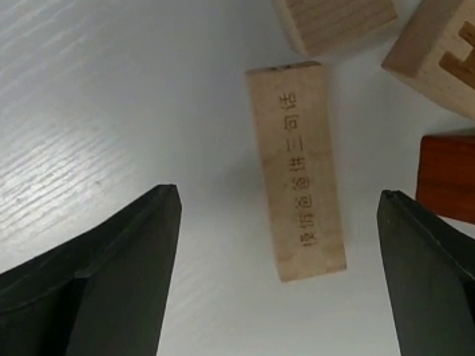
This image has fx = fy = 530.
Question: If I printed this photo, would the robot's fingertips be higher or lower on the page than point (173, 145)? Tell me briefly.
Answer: In the photo, the robot's fingertips appear lower than point (173, 145).

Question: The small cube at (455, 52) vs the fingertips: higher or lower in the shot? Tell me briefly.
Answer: The small cube at (455, 52) is higher in the shot.

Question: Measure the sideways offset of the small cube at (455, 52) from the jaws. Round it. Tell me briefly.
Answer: Around 6 centimeters to the right.

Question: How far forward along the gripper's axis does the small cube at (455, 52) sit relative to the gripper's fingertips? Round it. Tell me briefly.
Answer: Looks like 4 centimeters.

